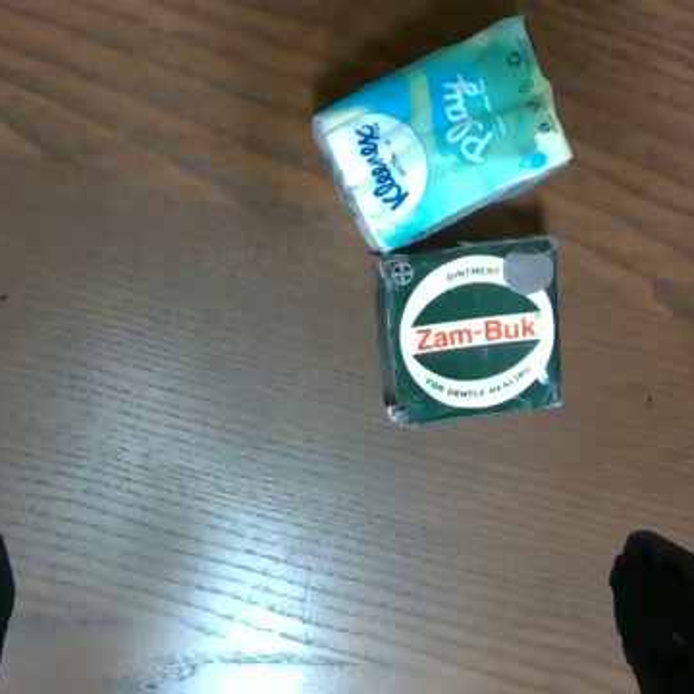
How far ahead of your fingertips is the green Zam-Buk box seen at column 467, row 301, counting only the way the gripper faces?
Answer:
Close to 0.14 m.
tcp to the teal tissue pack along the approach axis, how far
Answer:
Looks like 0.14 m.
Which side would I find the green Zam-Buk box on relative to my fingers, left or right?
Answer:
From what I can see, right.
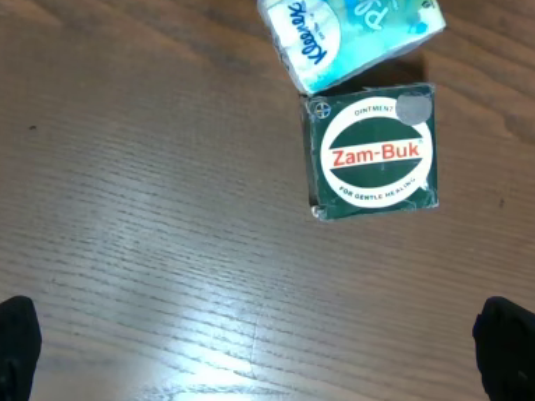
How far ahead of your fingertips is the packet seen at column 351, row 11, counting only the way the gripper faces?
Answer:
Close to 0.14 m.
Which side would I find the packet seen at column 351, row 11 on relative to my fingers, left or right?
Answer:
From what I can see, right.
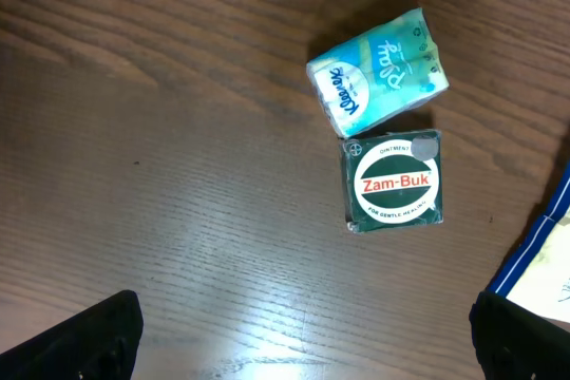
How far ahead of your fingertips is the teal tissue pack, counting only the way the gripper faces?
Answer:
Close to 0.14 m.
Which side would I find the green Zam-Buk box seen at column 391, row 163 on relative to my fingers, left or right?
Answer:
From what I can see, right.
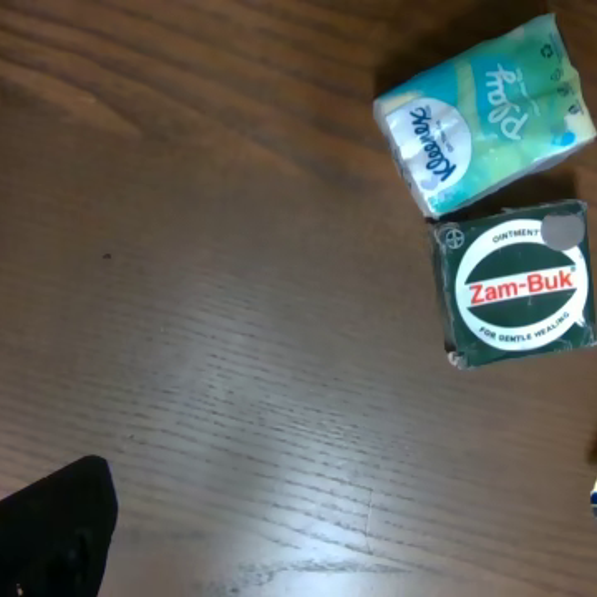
How far ahead of your fingertips is the green packet seen at column 485, row 118, counting only the way the gripper faces?
Answer:
Close to 0.14 m.
Which side would I find the green packet seen at column 485, row 118 on relative to my fingers, left or right?
Answer:
From what I can see, right.
